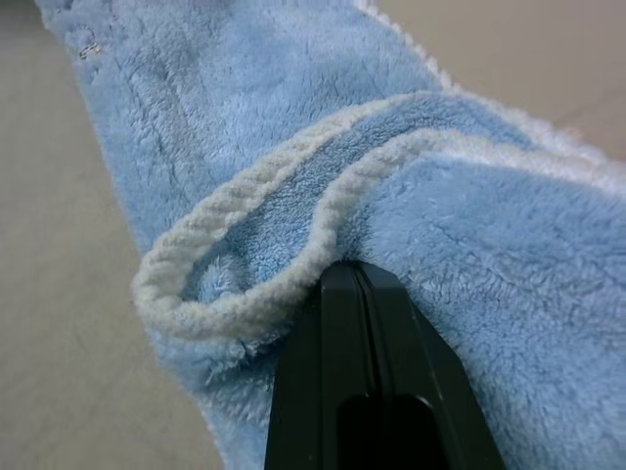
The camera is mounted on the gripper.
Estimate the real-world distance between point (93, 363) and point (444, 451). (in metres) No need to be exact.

approx. 0.10 metres

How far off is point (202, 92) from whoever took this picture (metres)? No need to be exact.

approx. 0.13 metres

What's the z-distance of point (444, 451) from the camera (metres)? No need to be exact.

approx. 0.05 metres

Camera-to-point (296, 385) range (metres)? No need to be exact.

approx. 0.06 metres

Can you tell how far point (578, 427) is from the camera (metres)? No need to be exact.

approx. 0.07 metres

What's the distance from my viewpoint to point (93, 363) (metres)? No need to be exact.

approx. 0.11 metres

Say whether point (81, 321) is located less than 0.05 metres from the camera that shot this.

nope

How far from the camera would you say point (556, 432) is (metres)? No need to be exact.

approx. 0.07 metres

